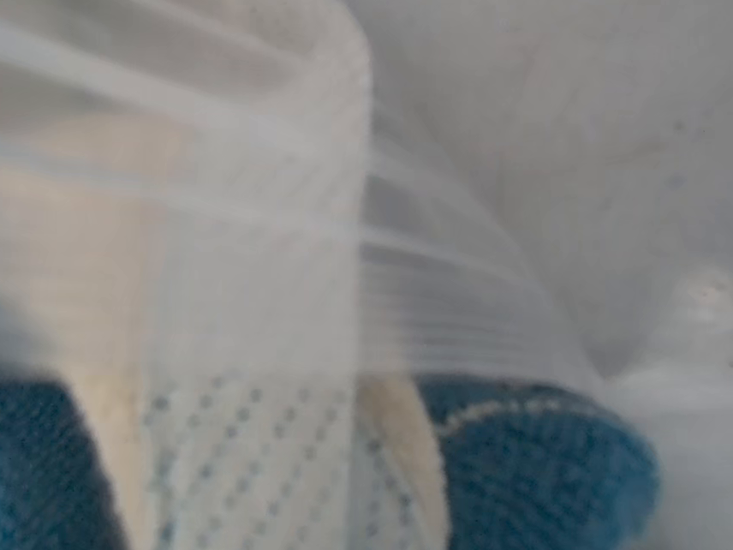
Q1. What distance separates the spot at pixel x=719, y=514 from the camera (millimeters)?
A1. 106 millimeters

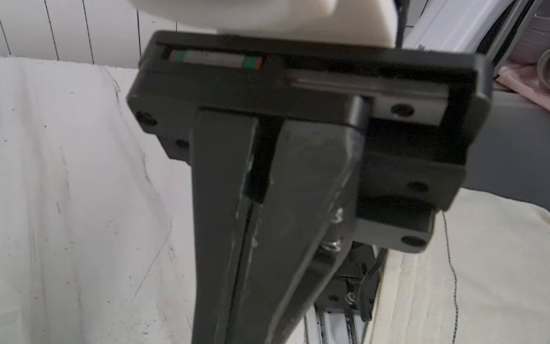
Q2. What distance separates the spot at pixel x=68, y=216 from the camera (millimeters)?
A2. 423 millimeters

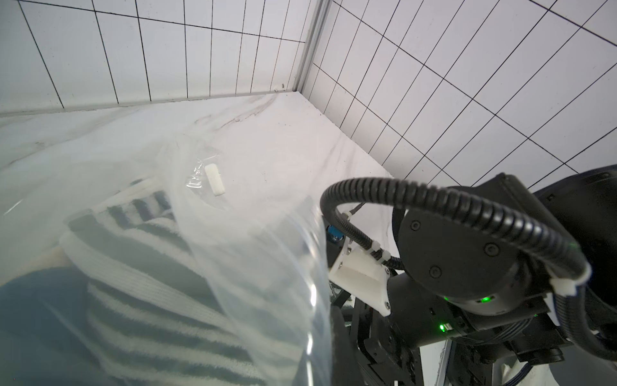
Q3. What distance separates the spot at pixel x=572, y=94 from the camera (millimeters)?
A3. 414 millimeters

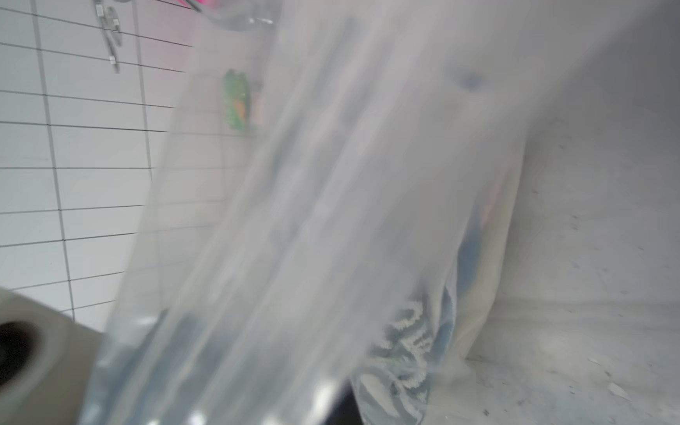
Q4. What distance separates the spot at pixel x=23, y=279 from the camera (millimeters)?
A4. 487 millimeters

